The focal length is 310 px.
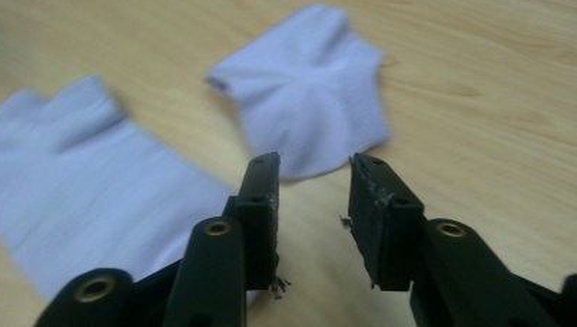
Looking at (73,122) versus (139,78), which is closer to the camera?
(73,122)

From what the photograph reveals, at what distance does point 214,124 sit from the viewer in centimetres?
17.6

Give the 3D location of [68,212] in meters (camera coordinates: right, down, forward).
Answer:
(-0.105, 0.023, 0.145)

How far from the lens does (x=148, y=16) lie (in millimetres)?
230

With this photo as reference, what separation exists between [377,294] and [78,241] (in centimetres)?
13.3

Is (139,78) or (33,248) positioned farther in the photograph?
(139,78)

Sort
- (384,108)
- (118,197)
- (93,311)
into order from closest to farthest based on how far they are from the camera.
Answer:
(93,311) < (118,197) < (384,108)

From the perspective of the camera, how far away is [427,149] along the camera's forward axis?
164mm

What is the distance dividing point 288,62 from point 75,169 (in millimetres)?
125

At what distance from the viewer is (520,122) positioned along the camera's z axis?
172mm

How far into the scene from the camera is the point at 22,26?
8.98 inches

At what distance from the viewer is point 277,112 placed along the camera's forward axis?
0.515 feet

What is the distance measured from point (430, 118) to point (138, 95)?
17.3cm

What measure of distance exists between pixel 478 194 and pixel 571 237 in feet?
0.13

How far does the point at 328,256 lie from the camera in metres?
0.14

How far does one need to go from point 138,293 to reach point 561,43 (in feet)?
0.89

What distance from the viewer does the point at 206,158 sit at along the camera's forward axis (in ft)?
0.54

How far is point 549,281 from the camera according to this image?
13.0cm

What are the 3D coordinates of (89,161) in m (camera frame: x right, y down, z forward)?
(-0.104, -0.001, 0.160)

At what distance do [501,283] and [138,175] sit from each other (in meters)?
0.15

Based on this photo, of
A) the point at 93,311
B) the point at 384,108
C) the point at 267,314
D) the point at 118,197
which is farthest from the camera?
the point at 384,108

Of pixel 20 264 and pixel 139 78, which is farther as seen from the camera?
pixel 139 78

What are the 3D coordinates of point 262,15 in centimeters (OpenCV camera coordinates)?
(-1.9, -10.8, 22.6)
